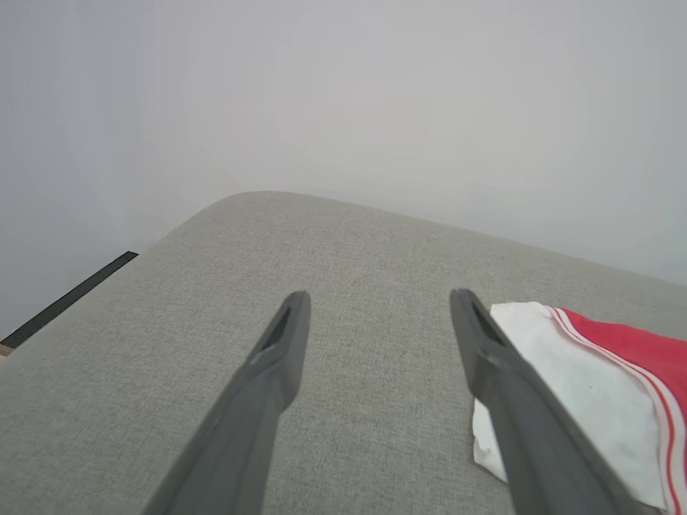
From this vantage point, how far off is the spot at pixel (514, 149)?
Answer:
50.7 centimeters
Which has the lower depth value, the spot at pixel (359, 60) or the spot at pixel (453, 390)?
Answer:
the spot at pixel (453, 390)
the camera and the spot at pixel (489, 365) less than 3.2 centimeters apart? Yes or no?
Answer:
no
the depth at the spot at pixel (125, 150)?
Answer:
68.4 centimeters
What distance is there between the spot at pixel (489, 365) and the spot at pixel (514, 149)?
Answer:
52.7 centimeters
Could you estimate how far the spot at pixel (84, 174) is from the camera?
Answer:
68.8 centimeters
For the log: distance between the spot at pixel (662, 293) and the spot at pixel (125, 150)?
Answer:
85.0 centimeters
From where this photo was taken, how far away is the spot at pixel (662, 293)?
Answer:
32.9 centimeters
